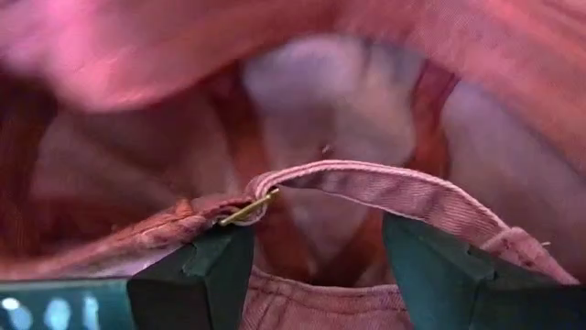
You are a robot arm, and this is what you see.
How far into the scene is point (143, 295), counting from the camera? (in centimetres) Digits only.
3.9
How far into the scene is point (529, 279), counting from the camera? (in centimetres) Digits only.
6.0
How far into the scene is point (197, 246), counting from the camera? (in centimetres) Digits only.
7.3
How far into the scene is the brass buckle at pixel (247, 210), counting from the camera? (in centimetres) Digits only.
8.7
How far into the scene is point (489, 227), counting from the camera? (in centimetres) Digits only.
9.8
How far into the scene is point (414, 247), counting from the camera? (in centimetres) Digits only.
8.3
